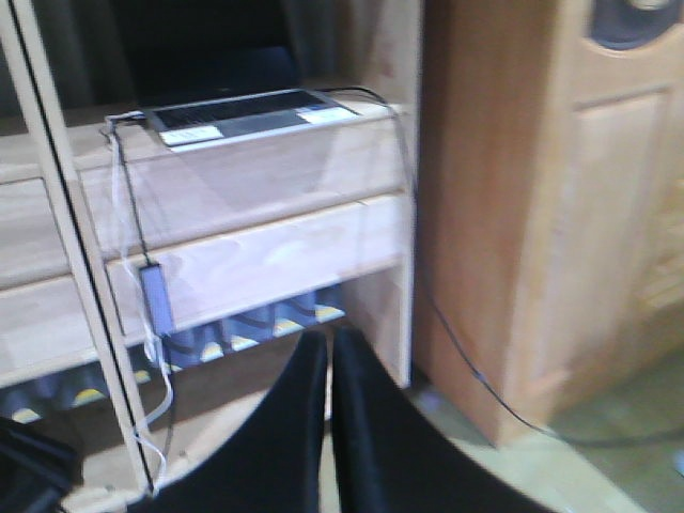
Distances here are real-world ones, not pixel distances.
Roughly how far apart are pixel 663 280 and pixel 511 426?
453 mm

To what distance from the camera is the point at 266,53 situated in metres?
1.011

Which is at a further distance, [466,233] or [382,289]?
[382,289]

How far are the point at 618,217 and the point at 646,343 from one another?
1.420 ft

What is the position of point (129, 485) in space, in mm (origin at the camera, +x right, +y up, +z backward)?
(-392, -491, -1051)

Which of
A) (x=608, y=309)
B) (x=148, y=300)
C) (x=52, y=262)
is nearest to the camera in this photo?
(x=52, y=262)

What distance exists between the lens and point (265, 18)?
1.011 meters

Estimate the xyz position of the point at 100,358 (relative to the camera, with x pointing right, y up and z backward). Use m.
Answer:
(-0.377, -0.203, -0.881)

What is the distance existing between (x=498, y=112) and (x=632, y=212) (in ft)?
1.149

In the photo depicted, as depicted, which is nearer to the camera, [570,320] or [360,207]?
[360,207]

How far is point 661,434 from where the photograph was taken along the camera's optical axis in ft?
3.751

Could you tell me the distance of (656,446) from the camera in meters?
1.120

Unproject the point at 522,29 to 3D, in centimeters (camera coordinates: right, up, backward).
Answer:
(28.1, 30.2, -78.2)

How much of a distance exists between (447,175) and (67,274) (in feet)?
2.172

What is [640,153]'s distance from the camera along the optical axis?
0.930 m

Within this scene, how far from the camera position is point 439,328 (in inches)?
45.24

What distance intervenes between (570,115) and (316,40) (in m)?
0.583

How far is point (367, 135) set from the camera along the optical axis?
849 mm

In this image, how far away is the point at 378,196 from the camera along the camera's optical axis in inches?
35.97

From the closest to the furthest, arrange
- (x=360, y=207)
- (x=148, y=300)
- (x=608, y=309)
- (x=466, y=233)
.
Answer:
(x=148, y=300)
(x=360, y=207)
(x=466, y=233)
(x=608, y=309)

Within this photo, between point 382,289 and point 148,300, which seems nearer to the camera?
point 148,300

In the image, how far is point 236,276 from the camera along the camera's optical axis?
932 millimetres

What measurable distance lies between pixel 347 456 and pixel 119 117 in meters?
0.908
